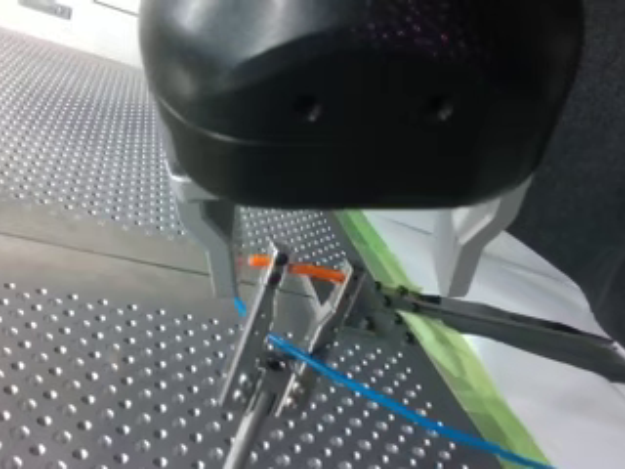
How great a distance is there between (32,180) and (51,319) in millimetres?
212

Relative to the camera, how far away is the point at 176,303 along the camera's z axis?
444 millimetres

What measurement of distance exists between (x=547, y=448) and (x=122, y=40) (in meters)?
1.383

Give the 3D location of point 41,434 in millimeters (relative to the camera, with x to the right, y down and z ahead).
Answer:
(-136, 101, 293)

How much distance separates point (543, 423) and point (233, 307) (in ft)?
0.872

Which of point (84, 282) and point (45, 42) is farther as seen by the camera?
point (45, 42)

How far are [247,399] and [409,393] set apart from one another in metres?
0.273

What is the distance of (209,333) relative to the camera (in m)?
0.424

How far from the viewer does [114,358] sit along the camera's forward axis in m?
0.363

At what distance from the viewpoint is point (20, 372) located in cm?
32.5

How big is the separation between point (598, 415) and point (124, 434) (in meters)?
0.419

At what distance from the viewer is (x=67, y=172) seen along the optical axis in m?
0.581

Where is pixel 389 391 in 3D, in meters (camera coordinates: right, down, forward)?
(0.058, 0.118, 0.442)

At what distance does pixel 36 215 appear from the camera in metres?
0.485

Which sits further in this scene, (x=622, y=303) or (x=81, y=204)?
(x=622, y=303)

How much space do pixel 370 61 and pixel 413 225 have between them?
30.42 inches

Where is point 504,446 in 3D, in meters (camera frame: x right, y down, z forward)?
(0.139, 0.153, 0.430)

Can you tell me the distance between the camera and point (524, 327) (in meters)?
0.645

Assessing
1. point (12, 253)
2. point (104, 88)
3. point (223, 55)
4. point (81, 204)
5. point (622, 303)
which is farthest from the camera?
point (104, 88)

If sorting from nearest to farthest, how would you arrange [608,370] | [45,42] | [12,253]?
[12,253] → [608,370] → [45,42]

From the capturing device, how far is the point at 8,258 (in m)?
0.419

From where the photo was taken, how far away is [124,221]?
1.743ft
